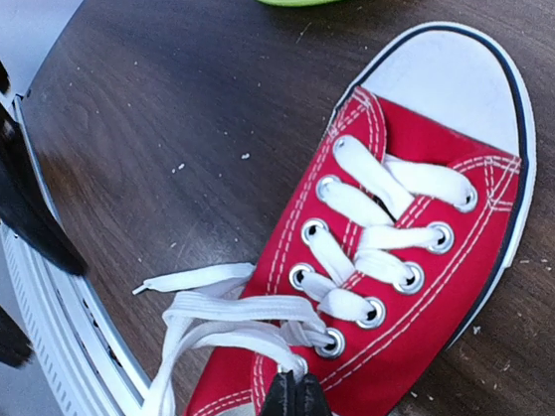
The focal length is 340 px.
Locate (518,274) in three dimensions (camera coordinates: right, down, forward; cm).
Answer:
(10.1, 2.8, 11.5)

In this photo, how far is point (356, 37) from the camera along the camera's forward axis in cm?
17.4

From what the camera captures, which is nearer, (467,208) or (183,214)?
(467,208)

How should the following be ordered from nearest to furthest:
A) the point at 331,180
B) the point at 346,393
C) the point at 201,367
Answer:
the point at 346,393 < the point at 331,180 < the point at 201,367

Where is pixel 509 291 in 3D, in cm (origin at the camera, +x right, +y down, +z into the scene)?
(9.7, 3.5, 11.5)

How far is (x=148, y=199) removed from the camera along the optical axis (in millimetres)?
224

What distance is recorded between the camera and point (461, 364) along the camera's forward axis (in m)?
0.118

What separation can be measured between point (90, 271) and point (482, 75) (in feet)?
0.940

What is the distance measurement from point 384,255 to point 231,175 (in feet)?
0.381

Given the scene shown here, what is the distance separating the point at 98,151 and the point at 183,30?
130mm

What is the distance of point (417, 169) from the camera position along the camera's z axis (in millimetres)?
103

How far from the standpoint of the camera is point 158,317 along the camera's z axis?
199 mm

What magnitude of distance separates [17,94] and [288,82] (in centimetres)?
58.8

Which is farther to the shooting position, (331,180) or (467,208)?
(331,180)

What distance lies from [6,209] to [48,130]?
36.3 centimetres

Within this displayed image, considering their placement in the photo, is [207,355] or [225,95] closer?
[207,355]

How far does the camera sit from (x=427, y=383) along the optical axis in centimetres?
12.3

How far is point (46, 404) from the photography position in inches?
9.66

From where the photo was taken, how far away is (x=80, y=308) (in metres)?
0.242

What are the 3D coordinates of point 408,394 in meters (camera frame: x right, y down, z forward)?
(0.057, 0.083, 0.125)

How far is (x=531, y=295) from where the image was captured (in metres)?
0.110

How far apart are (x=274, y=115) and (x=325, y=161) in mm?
79

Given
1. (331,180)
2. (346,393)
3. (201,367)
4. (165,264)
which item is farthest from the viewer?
(165,264)
